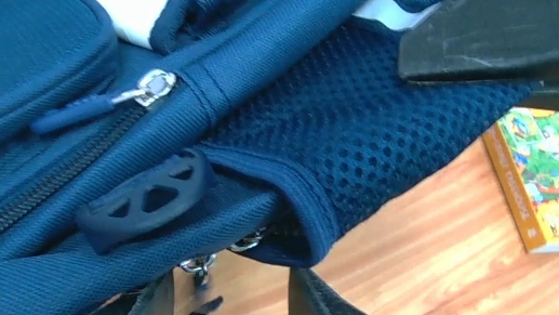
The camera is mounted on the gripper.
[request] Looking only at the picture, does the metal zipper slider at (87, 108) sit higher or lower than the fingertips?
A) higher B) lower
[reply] A
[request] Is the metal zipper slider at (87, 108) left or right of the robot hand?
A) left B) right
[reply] A
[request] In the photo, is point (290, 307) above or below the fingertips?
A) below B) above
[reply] A
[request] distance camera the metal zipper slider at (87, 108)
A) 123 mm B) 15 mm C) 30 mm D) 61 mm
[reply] A
